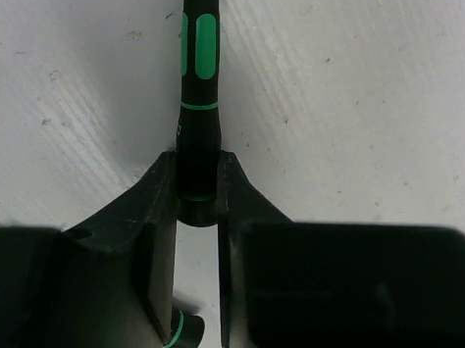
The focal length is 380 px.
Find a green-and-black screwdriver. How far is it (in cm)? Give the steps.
Position in the image: (198, 65)
Edge pixels: (181, 51), (219, 51)
Apparent size = 219 - 181 = 38 px
Real size ≈ 1.2 cm
Depth = focal length * real size / apparent size = 380 * 1.2 / 38 = 12.0 cm
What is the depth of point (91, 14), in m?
0.124
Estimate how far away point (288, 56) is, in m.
0.141
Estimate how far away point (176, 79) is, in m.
0.137
